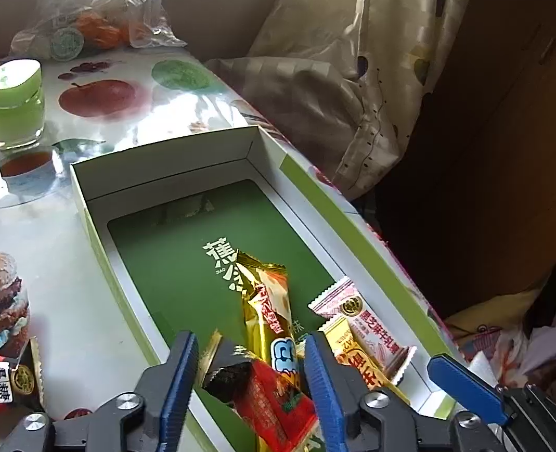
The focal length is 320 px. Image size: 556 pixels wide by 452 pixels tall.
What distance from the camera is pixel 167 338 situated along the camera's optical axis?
0.15 meters

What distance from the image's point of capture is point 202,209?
8.55 inches

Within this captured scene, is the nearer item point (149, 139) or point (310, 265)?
point (310, 265)

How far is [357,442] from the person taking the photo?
0.209 feet

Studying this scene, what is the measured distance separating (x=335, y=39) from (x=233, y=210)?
1.781ft

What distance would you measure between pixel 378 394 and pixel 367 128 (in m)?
0.58

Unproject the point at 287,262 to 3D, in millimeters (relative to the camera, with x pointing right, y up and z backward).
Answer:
(7, -25, -214)

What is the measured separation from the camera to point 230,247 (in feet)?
0.67

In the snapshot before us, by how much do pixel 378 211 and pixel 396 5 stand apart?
22.30 inches

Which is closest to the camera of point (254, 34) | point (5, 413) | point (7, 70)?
point (5, 413)

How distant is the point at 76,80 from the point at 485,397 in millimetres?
453

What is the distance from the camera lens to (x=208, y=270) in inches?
7.42

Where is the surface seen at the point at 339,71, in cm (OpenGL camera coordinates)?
(12.4, 30.4, -56.9)

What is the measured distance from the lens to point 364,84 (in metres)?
0.52

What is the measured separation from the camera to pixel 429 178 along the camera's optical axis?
83.3 centimetres

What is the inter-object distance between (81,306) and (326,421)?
0.463 feet

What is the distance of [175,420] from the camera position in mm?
71

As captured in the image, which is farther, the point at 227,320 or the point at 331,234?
the point at 331,234

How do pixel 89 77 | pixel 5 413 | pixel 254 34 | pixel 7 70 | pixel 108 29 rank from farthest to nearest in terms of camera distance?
pixel 254 34, pixel 108 29, pixel 89 77, pixel 7 70, pixel 5 413

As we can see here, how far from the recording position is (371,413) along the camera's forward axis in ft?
0.23

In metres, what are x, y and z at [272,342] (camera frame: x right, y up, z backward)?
(-0.002, -0.057, -0.149)

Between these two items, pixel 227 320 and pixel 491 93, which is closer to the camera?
pixel 227 320

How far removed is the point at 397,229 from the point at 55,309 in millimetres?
935
